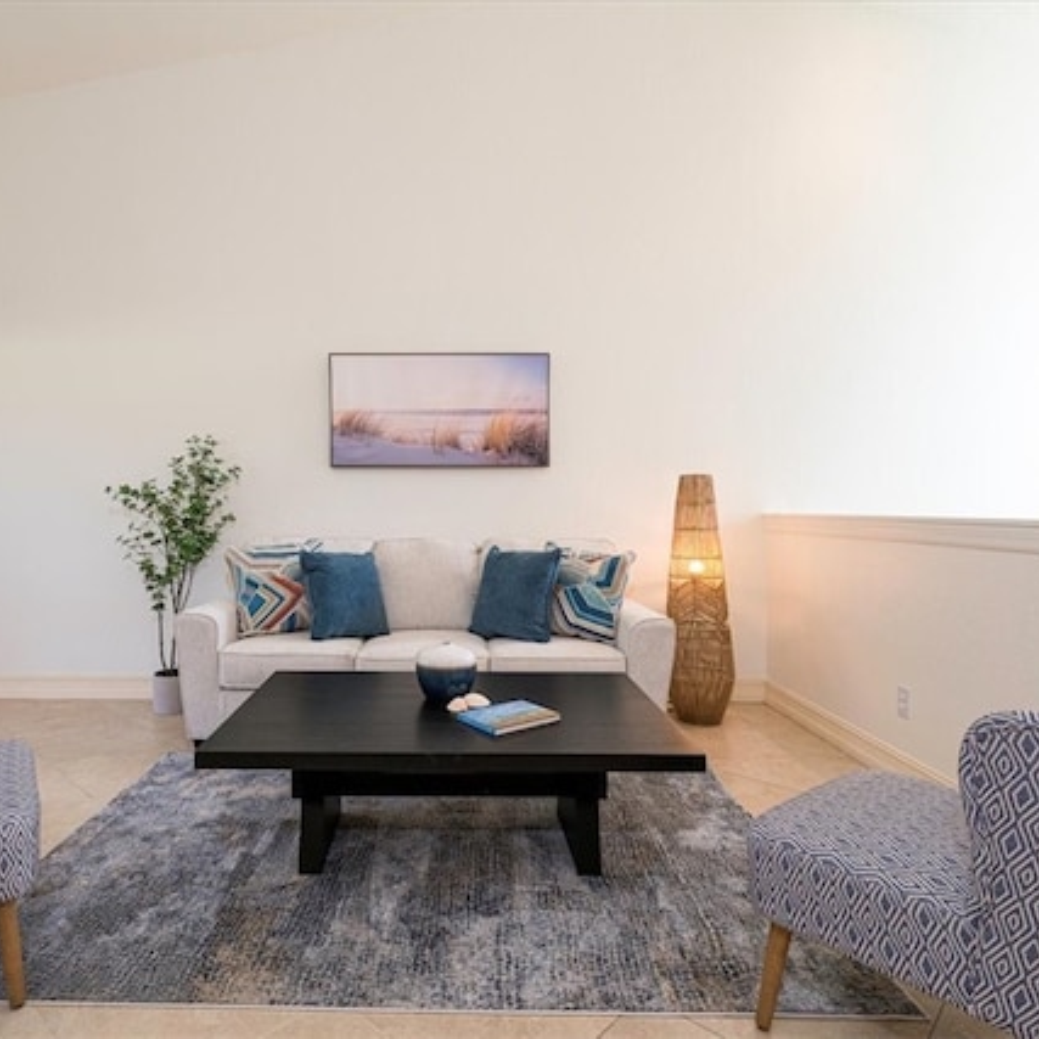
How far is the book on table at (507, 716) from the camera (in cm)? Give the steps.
Opposite edges: (454, 715), (560, 720)
Actual size ≈ 30.9 cm
Apparent size = √((560 − 454)² + (720 − 715)²) = 106 px
Focal length ≈ 720 px
Depth = focal length × actual size ÷ apparent size = 720 × 30.9 ÷ 106 = 209.9 cm
